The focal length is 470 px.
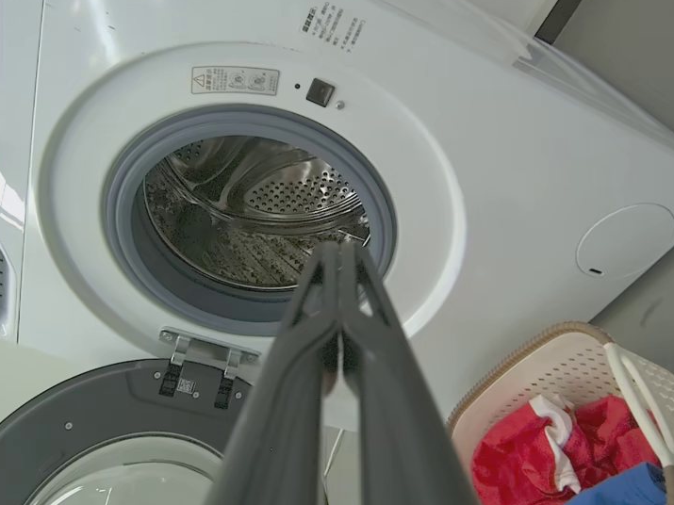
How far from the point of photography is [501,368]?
1.907 ft

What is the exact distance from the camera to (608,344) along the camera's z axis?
0.447m

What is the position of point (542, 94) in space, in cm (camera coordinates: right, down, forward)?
(18.8, -14.5, 42.1)

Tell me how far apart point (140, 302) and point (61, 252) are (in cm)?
12.1

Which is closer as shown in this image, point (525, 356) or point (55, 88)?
point (55, 88)

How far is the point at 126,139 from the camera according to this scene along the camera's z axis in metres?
0.463

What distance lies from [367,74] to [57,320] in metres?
0.513

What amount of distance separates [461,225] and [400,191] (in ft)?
0.260

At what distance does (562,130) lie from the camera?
0.445m

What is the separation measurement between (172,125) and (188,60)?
70 millimetres

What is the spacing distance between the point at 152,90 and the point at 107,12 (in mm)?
76

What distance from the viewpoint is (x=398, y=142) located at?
47.2 centimetres

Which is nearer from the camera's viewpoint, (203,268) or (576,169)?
(576,169)

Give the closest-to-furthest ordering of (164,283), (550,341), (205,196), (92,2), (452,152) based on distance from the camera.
(92,2)
(452,152)
(550,341)
(164,283)
(205,196)

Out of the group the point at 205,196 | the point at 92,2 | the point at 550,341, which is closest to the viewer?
the point at 92,2

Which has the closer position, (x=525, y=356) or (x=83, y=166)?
(x=83, y=166)

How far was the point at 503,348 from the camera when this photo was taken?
2.157 ft

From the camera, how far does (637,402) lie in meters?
0.381

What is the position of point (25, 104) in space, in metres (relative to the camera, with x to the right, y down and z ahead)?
(-0.292, -0.139, 0.424)

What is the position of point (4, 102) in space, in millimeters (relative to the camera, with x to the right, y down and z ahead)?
(-314, -142, 425)

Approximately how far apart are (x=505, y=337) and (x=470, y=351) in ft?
0.170

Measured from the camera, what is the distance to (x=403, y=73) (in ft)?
1.332

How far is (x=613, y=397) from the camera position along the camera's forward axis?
550mm
